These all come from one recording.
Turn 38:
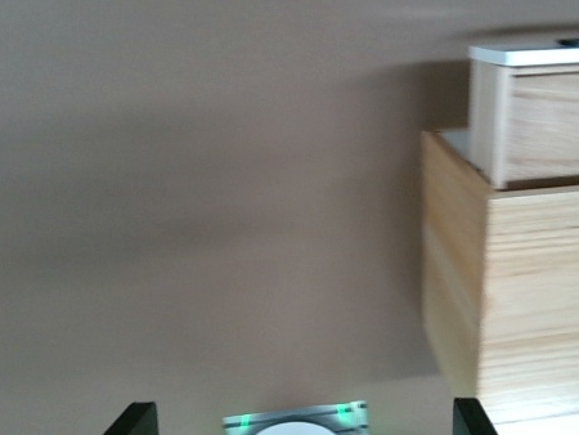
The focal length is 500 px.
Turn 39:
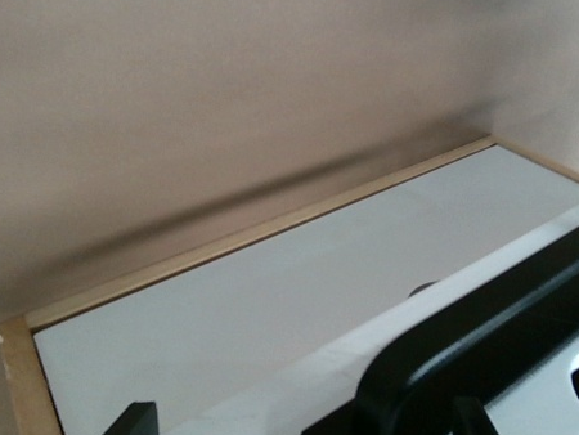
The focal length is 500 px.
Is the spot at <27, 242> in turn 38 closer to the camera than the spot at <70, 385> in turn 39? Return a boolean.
false
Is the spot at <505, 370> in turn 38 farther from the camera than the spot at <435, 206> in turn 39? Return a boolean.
true
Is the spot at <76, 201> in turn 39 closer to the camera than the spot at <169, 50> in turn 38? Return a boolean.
true
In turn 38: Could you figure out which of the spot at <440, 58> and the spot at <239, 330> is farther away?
the spot at <239, 330>
